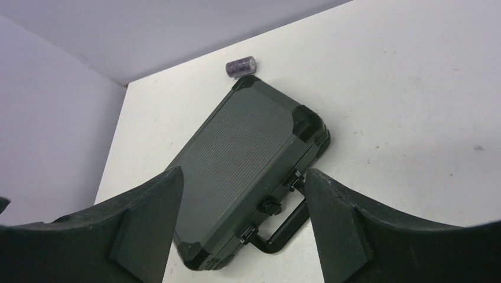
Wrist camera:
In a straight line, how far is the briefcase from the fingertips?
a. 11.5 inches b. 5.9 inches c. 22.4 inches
a. 11.5 inches
